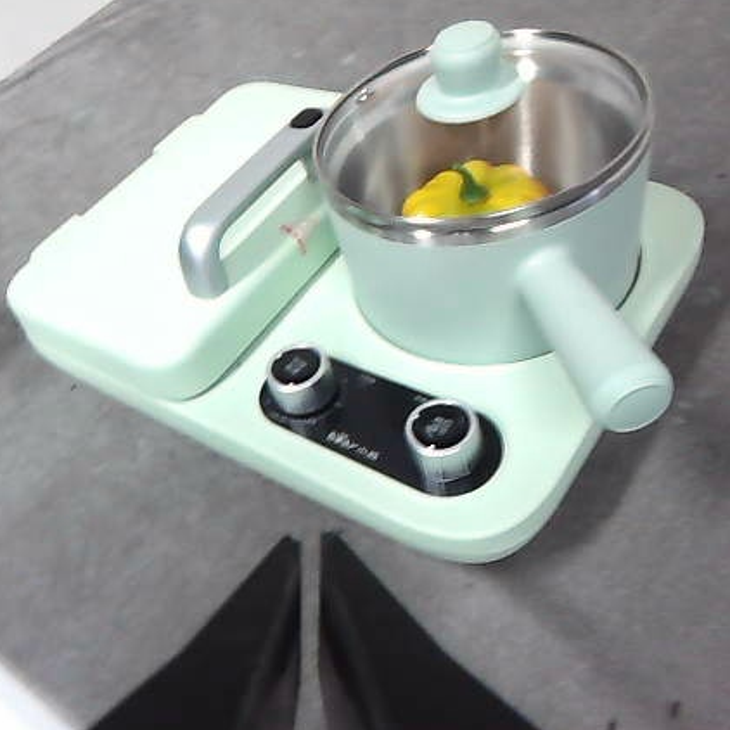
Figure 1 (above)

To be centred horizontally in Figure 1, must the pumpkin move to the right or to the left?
left
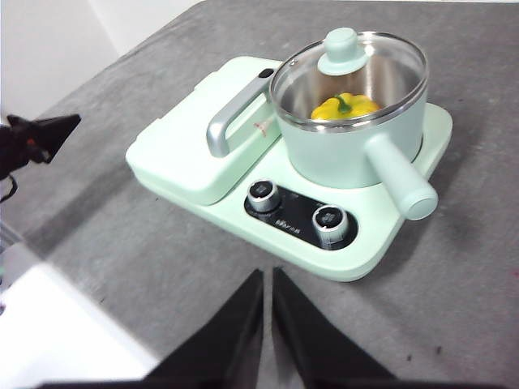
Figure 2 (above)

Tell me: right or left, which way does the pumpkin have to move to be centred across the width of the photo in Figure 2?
left
